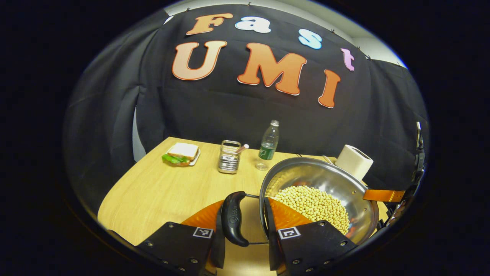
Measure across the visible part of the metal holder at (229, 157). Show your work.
Physical size ≈ 7.2 cm
Edge pixels: (219, 155), (239, 158)
Size in the image = √((239 - 219)² + (158 - 155)²) = 20 px
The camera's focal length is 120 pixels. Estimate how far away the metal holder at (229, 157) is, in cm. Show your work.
Depth = focal length × physical size / size in the image = 120 × 7.2 / 20 = 43.2 cm
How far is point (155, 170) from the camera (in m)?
0.349
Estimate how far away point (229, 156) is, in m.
0.437
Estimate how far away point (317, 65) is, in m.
0.519
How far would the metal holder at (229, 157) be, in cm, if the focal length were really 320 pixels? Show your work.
Depth = focal length × physical size / size in the image = 320 × 7.2 / 20 = 115.2 cm
